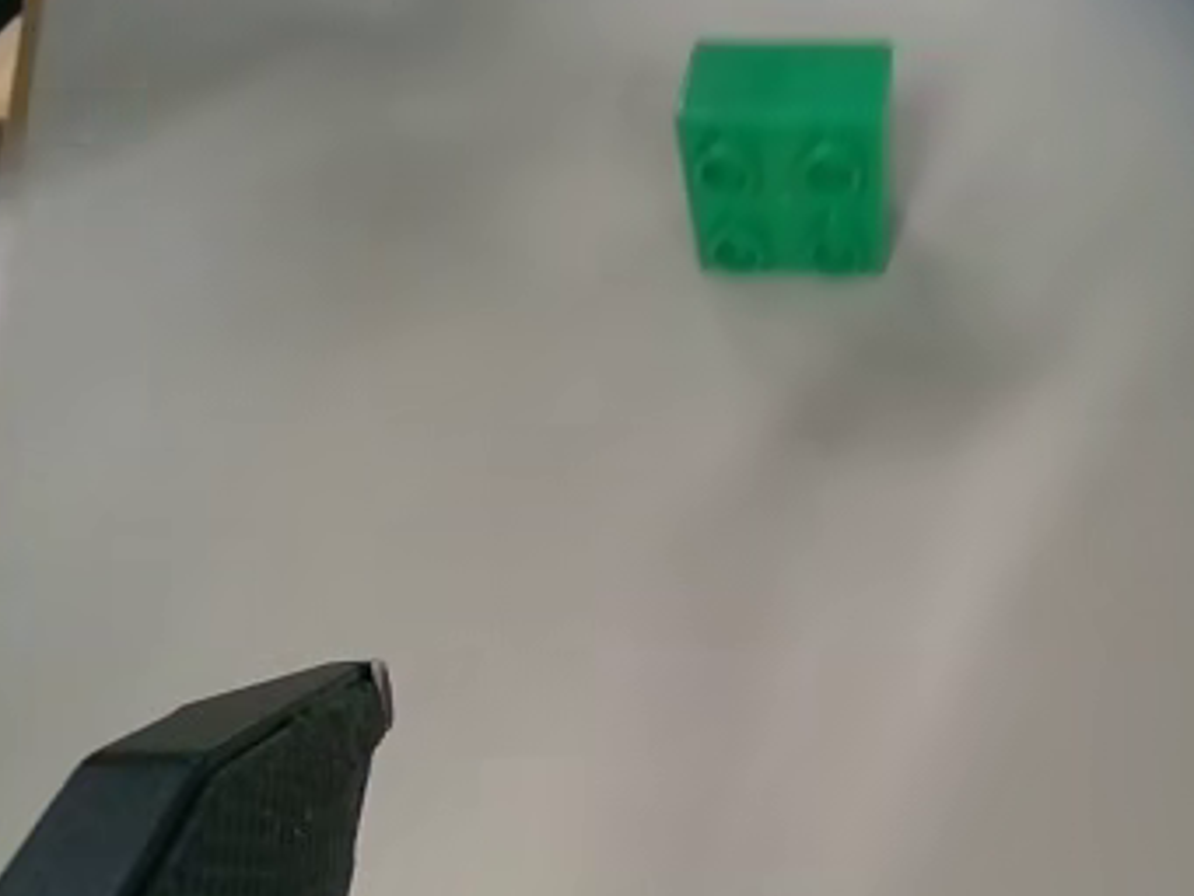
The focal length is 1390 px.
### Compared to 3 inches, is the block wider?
No.

